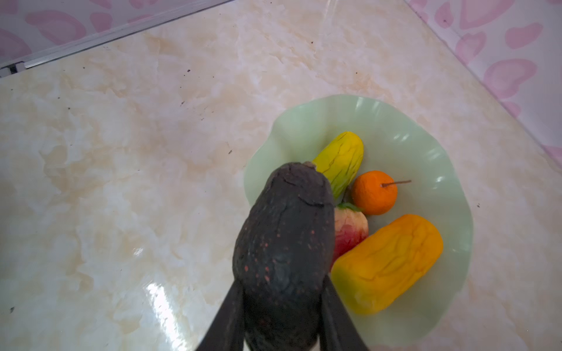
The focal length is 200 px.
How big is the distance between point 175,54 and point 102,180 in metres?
0.194

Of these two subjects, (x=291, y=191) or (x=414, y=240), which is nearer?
(x=291, y=191)

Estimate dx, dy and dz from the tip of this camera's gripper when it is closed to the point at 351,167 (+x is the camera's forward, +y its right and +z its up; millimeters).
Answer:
(123, 81, 59)

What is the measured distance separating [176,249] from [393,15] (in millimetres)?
504

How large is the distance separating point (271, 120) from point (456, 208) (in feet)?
0.759

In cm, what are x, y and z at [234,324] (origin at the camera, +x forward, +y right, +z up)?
(6.9, -1.6, -4.9)

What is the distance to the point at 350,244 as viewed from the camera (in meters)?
0.193

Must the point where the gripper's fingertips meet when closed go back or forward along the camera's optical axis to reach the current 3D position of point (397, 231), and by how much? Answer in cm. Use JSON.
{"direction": "forward", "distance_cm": 9.5}

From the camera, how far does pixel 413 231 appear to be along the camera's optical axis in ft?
0.610

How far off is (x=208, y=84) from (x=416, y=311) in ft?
1.129

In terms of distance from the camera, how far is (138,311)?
20.2cm

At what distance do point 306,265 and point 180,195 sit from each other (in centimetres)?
20.7

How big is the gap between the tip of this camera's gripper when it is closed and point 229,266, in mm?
145

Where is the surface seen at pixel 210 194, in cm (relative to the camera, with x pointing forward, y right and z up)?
(24.2, -8.4, -2.2)

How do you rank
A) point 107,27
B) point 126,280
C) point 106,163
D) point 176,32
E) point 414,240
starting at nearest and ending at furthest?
1. point 414,240
2. point 126,280
3. point 106,163
4. point 176,32
5. point 107,27

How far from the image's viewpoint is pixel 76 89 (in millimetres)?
264

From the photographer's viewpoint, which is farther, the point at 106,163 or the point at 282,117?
the point at 106,163

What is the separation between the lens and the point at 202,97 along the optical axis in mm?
278

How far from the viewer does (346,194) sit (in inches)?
9.64

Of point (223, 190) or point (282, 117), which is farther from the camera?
point (223, 190)

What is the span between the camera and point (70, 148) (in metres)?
0.241

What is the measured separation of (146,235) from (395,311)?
0.862 ft

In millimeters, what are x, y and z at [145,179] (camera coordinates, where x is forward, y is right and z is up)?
(239, -163, -4)

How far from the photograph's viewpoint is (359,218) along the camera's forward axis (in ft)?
0.663

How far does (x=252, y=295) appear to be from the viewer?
0.078 m

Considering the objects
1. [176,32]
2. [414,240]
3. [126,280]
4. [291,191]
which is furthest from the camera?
[176,32]

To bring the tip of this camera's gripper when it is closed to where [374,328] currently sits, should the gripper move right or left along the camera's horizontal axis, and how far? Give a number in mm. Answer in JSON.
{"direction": "right", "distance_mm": 80}
